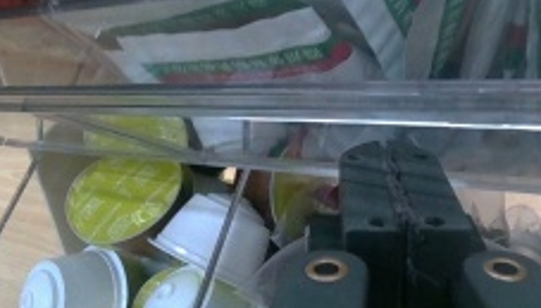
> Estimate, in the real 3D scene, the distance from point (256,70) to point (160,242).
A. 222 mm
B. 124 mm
B
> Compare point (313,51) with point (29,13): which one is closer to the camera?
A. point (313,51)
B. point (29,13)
A
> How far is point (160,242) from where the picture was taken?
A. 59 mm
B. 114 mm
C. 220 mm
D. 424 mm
C
